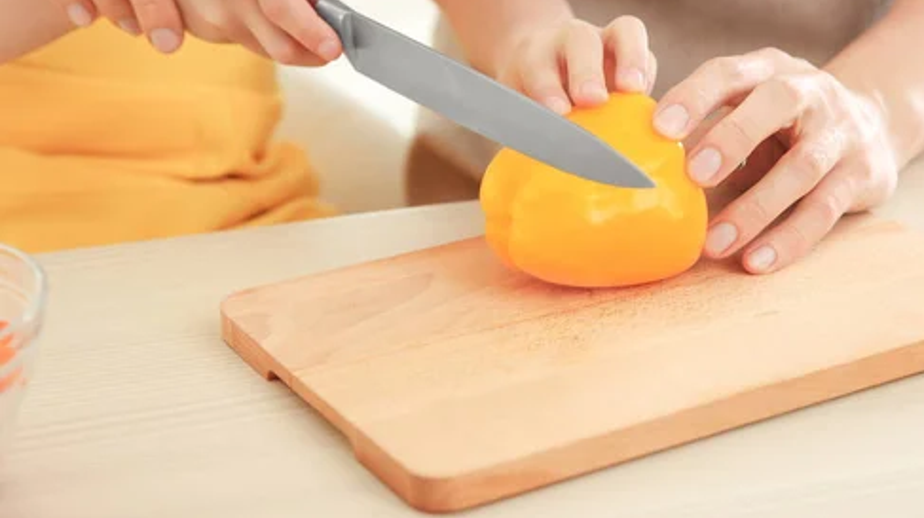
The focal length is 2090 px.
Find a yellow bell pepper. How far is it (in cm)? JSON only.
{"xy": [596, 211], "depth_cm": 91.7}
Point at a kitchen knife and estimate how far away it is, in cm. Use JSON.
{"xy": [469, 97], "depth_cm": 91.5}
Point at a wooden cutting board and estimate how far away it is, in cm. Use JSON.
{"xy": [609, 357], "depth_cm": 87.2}
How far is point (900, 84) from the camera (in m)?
1.118
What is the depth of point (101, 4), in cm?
100.8
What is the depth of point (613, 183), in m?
0.898
